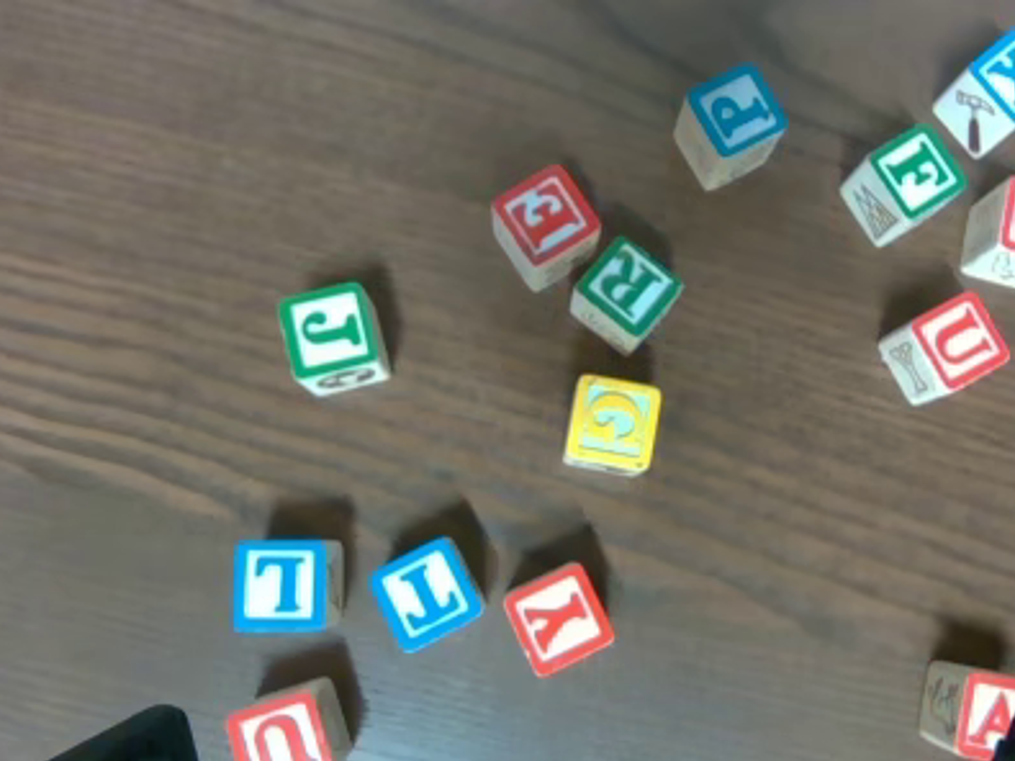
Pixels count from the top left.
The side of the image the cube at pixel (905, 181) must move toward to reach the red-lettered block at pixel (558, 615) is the left.
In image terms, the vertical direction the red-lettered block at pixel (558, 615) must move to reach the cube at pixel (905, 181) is up.
